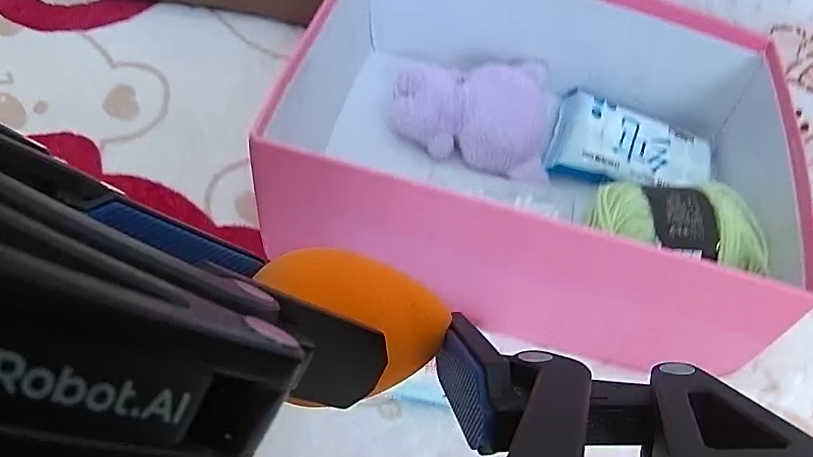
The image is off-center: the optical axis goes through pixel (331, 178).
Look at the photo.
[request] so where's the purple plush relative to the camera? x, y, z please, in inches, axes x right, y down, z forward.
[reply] (3.9, -1.7, 15.6)
